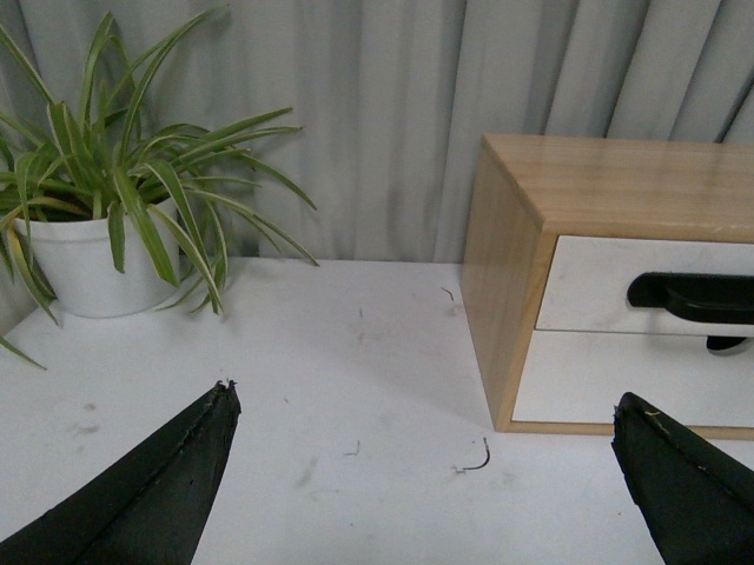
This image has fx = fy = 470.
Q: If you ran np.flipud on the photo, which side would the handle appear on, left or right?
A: Right.
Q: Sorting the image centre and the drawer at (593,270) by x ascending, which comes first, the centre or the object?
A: The centre.
